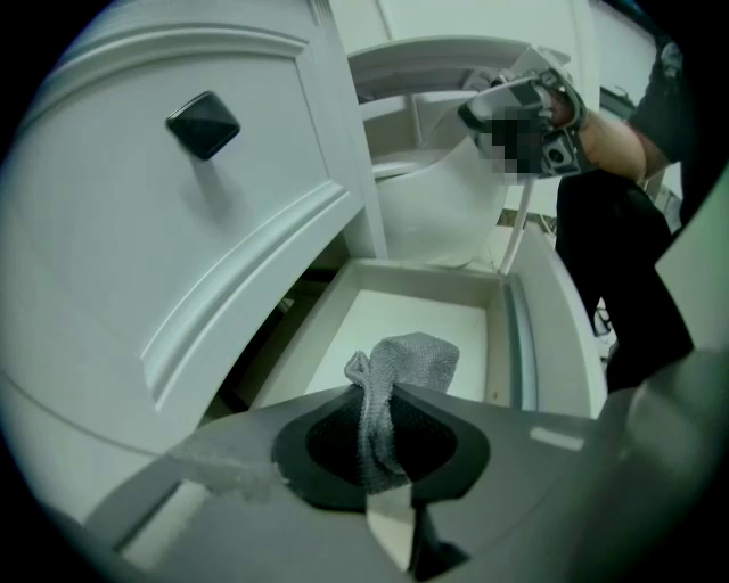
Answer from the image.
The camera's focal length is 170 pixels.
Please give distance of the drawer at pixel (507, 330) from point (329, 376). 21.4 cm
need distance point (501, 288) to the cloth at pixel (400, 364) 16.6 cm
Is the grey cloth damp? I can't tell from the photo whether the cloth is damp.
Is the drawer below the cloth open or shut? Open
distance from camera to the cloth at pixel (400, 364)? 11.4 cm
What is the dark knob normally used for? Pulling something open
